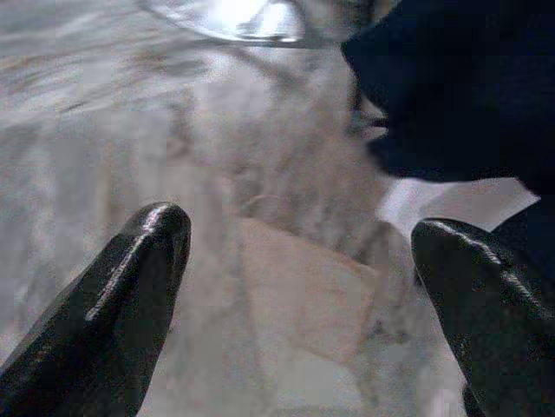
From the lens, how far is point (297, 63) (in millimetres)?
1043

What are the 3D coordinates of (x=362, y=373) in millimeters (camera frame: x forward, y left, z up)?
(667, -155, -313)

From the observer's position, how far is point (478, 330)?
0.073 meters

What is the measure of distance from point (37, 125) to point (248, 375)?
87.3 centimetres

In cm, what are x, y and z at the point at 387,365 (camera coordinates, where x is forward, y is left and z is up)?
(67.3, -20.4, -30.0)

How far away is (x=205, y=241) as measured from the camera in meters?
0.804

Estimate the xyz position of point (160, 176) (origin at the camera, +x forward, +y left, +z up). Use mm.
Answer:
(883, 299, 79)

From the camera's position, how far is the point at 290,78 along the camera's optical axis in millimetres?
1016

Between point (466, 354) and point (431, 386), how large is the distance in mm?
694

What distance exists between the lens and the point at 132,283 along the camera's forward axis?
64mm

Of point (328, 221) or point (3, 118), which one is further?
point (3, 118)

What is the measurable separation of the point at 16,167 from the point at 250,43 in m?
0.735

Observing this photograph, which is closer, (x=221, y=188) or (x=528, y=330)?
(x=528, y=330)

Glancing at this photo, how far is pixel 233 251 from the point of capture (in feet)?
2.596

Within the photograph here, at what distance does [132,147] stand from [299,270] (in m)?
0.545

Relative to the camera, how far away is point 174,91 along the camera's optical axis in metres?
1.011

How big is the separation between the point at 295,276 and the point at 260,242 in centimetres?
11.0

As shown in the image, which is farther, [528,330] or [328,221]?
[328,221]

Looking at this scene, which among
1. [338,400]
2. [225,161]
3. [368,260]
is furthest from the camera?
[225,161]

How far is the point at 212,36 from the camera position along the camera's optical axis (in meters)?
1.106

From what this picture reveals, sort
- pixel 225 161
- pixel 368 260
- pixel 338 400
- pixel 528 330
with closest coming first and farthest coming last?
pixel 528 330, pixel 338 400, pixel 368 260, pixel 225 161

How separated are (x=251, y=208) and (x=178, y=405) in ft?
1.395

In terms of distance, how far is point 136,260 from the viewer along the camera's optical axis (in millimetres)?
68
